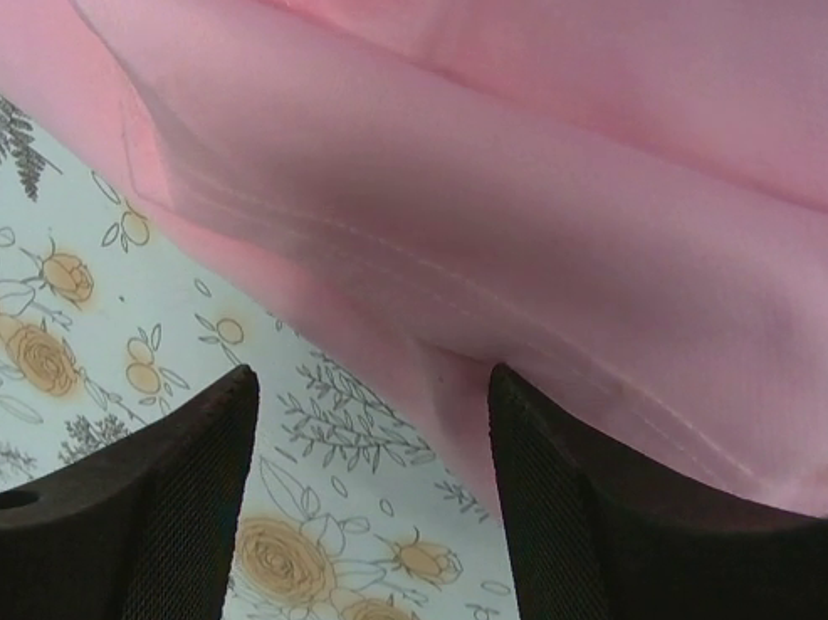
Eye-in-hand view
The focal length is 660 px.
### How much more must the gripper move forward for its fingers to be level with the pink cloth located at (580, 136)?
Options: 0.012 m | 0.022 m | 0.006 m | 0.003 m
0.022 m

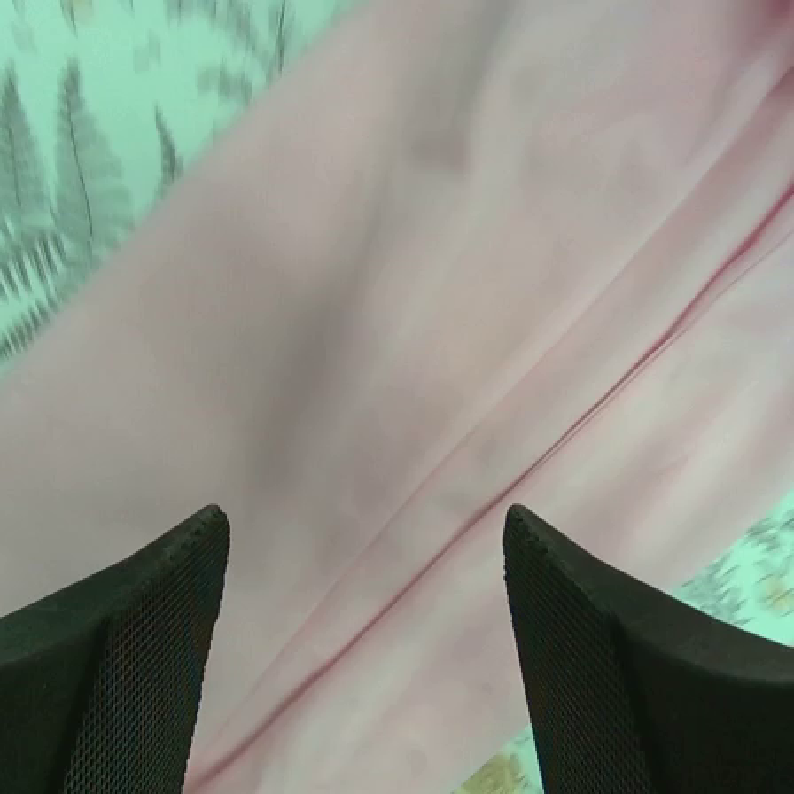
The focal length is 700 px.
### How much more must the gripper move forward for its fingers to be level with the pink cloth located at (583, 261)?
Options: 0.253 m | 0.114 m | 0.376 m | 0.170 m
0.114 m

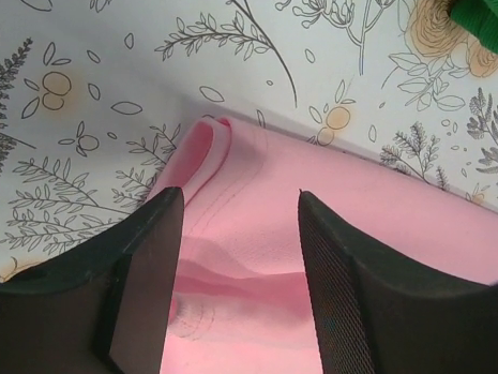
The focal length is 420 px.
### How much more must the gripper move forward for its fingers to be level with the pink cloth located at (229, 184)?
0.018 m

